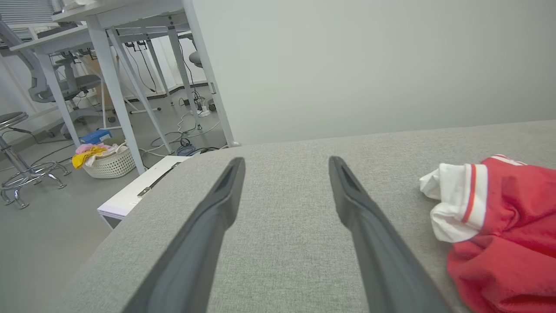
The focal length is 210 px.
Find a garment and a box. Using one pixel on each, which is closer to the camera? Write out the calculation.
Garment: at (80, 158), depth ≈ 109.1 cm
Box: at (97, 136), depth ≈ 132.2 cm
Compare the depths: 109.1 < 132.2
Closer to the camera: garment
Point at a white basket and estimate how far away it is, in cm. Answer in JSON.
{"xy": [110, 166], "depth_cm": 114.1}
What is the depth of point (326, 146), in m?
0.403
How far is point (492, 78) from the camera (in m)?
0.535
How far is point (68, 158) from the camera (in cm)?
161.2
